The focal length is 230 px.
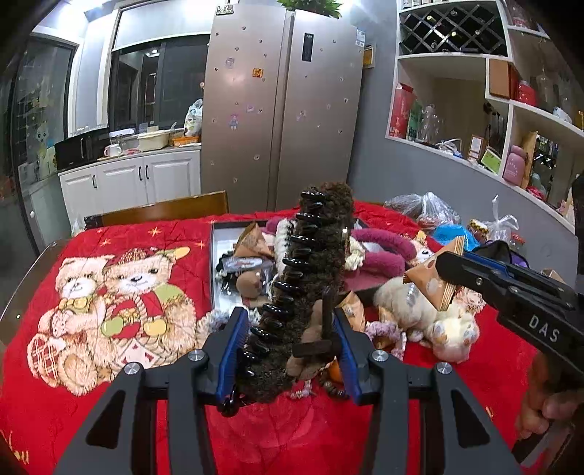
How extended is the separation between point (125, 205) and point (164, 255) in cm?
152.9

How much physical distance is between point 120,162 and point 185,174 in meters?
0.548

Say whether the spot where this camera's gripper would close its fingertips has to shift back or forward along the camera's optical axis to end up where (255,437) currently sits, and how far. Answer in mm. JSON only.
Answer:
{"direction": "forward", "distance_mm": 20}

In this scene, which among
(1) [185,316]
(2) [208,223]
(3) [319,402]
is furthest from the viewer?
(2) [208,223]

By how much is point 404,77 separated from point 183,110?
1.723 metres

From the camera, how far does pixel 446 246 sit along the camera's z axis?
0.460 feet

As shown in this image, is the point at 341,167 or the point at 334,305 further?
the point at 341,167

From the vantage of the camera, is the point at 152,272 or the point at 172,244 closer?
the point at 152,272

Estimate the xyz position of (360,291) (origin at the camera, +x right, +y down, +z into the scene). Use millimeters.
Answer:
(96, 52, 280)

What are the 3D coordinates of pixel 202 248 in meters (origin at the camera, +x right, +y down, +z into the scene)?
(-0.158, -0.007, 0.395)

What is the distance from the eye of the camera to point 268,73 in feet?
2.961

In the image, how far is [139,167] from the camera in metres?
1.304

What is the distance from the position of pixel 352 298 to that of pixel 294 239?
18.3 cm

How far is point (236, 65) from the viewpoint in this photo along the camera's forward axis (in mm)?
837

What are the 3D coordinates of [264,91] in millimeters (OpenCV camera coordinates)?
(-120, -847, 959)

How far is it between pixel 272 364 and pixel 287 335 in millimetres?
15

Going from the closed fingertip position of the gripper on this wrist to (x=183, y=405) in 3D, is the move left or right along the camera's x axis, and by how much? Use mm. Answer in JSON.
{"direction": "left", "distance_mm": 31}

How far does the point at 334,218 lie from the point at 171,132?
1.879 meters

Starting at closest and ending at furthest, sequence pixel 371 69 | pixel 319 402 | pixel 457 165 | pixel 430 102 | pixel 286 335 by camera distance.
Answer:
pixel 286 335 → pixel 319 402 → pixel 457 165 → pixel 430 102 → pixel 371 69

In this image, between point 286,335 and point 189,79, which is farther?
point 189,79

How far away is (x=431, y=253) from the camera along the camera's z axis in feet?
1.406

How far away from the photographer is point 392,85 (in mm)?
867

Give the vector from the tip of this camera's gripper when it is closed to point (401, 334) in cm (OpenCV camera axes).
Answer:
(13.8, 6.4, 10.0)

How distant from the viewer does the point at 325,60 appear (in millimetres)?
906

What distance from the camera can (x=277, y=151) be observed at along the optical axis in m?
1.177

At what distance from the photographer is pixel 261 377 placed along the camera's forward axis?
3.34 inches

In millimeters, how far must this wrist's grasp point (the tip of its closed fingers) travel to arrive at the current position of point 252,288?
156
